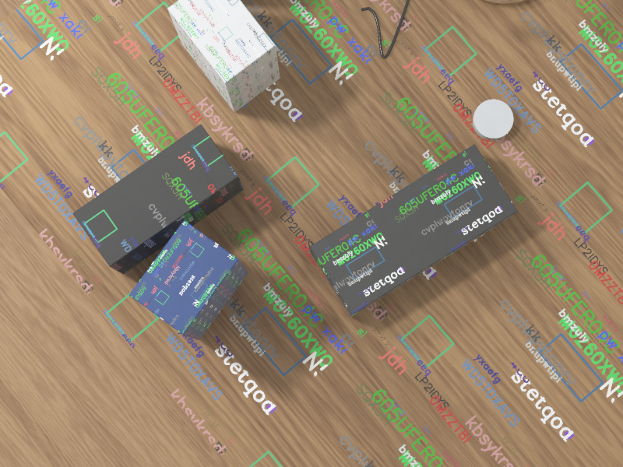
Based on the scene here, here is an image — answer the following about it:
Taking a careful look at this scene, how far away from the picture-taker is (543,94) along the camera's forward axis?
152.4 cm

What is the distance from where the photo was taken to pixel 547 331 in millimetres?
1497

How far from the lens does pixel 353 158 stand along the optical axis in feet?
4.981

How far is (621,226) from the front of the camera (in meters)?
1.508

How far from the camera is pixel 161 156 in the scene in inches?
55.84

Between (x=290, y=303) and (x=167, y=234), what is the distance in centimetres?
15.3

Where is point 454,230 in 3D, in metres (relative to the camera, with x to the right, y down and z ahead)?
(0.147, -0.003, 1.456)

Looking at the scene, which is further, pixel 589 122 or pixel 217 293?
pixel 589 122

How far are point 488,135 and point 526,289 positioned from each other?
0.553ft

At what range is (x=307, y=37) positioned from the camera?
153.2cm

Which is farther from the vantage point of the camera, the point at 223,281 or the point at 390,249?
the point at 390,249

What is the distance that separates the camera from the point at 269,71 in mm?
1462

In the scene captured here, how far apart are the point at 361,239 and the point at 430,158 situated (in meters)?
0.131

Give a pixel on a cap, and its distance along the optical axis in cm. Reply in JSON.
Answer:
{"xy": [493, 119], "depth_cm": 150.8}

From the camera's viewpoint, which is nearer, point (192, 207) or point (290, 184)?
point (192, 207)

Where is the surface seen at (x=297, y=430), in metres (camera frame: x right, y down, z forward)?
(-0.015, 0.207, 1.488)

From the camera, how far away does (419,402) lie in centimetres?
149.0

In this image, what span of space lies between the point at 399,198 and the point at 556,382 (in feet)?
0.846
